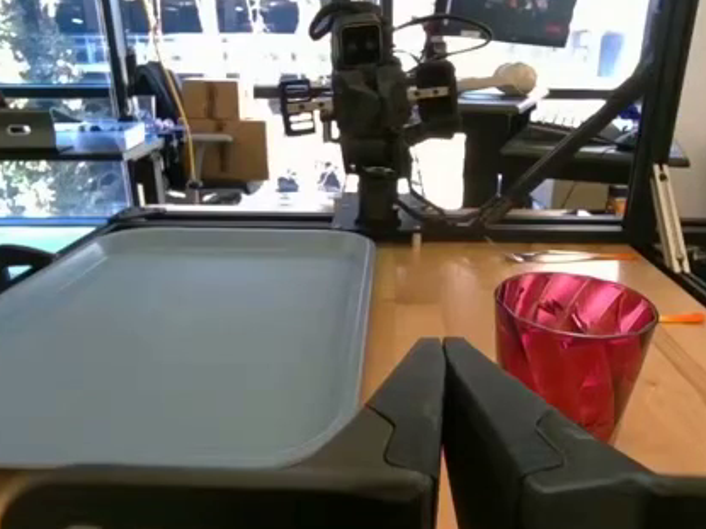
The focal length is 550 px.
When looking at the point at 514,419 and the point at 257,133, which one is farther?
the point at 257,133

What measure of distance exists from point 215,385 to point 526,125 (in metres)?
1.211

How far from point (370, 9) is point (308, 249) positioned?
28.5 centimetres

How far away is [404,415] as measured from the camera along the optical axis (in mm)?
71

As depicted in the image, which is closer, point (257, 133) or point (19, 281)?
point (19, 281)

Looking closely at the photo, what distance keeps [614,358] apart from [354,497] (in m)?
0.287

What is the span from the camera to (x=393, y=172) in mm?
702

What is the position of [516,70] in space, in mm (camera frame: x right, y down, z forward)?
(443, -525, 1463)

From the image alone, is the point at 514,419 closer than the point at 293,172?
Yes

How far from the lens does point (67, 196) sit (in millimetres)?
3089

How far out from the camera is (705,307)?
1.763 ft

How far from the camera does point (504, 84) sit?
1.464 metres

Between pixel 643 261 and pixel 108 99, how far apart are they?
2.923 m

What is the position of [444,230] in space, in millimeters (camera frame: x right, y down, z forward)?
(128, -47, 754)

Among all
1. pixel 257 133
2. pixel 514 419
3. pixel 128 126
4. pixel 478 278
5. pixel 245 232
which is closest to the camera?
pixel 514 419

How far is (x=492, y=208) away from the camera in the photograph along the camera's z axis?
0.776 metres

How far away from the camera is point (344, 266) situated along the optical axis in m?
0.646

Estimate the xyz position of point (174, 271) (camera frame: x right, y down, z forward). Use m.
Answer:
(-0.205, 0.008, 0.650)

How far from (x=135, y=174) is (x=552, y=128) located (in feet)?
5.470

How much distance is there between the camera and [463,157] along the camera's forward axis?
4.378 feet

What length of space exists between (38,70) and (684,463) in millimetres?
3405

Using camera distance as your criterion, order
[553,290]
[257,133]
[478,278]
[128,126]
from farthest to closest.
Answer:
1. [257,133]
2. [128,126]
3. [478,278]
4. [553,290]

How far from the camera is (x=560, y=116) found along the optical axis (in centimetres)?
166.4
